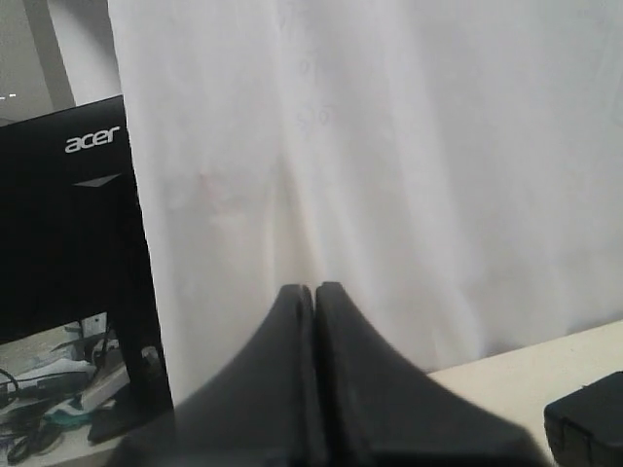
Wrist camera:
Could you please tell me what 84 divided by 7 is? 84 divided by 7 is 12.
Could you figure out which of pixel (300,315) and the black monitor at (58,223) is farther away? The black monitor at (58,223).
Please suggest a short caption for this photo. Gripper facing a white cloth backdrop
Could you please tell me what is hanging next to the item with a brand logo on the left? A white curtain-like cloth hangs next to it.
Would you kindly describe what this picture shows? Dark gripper fingers point toward a pale surface and a hanging white cloth, with a black Acer monitor and some cluttered cables on the left and a dark object at the lower right.
